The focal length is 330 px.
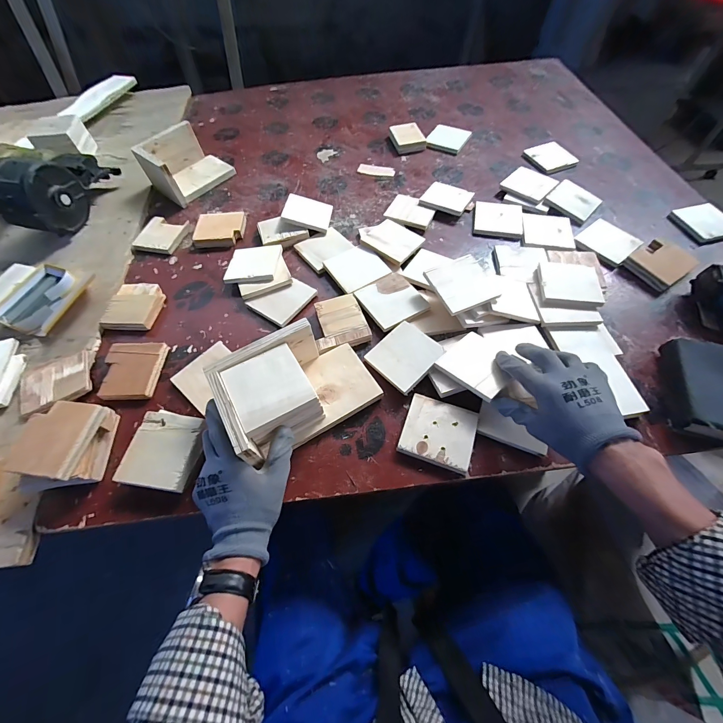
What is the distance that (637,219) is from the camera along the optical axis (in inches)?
25.72

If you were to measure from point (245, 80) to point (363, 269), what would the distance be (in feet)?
5.839

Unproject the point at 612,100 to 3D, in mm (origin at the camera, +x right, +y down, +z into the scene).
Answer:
(1013, -1054, 1332)

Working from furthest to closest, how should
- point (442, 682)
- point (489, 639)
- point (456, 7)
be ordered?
point (456, 7) > point (489, 639) > point (442, 682)

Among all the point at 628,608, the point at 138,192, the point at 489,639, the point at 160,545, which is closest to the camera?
the point at 489,639

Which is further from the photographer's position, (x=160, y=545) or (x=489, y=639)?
(x=160, y=545)

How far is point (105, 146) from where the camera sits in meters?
0.841

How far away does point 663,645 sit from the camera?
1.539 feet

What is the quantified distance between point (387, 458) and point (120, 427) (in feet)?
1.240

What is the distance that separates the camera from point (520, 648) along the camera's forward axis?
1.392 ft

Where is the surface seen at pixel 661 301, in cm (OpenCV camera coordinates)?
(50.4, -10.1, 55.3)

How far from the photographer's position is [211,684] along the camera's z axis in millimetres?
255

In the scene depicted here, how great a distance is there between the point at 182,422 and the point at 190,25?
1965mm

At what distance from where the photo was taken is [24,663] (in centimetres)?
83.1

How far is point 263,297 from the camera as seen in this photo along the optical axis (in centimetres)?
56.6

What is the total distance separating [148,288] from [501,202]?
27.43 inches

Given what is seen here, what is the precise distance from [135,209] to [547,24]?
6.020 ft

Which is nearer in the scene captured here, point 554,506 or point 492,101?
point 554,506

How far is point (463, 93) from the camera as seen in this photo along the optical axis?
0.891m

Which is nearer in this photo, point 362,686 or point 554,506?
point 362,686

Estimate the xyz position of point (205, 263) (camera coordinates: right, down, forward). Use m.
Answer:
(-0.299, -0.188, 0.630)

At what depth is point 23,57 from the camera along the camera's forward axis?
65.92 inches

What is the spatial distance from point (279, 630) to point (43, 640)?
3.021 ft
